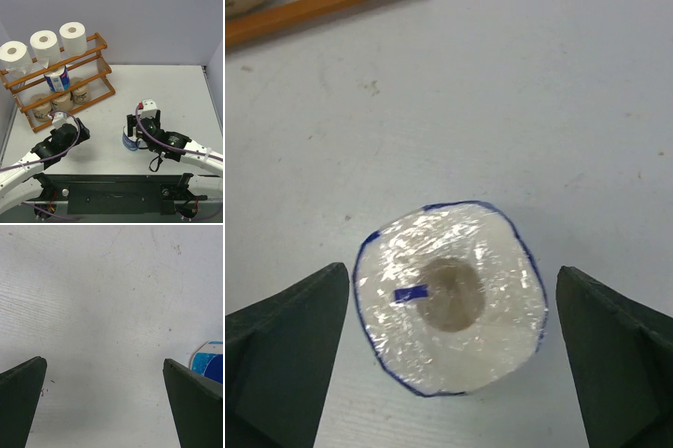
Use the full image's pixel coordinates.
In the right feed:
**Question:** remaining fingertip advance to the plastic-wrapped blue-and-white roll @ 450,297?
**Answer:** 2.9 centimetres

**Question:** gripper axis vs the plastic-wrapped blue-and-white roll @ 450,297: inside 3 centimetres?
**Answer:** no

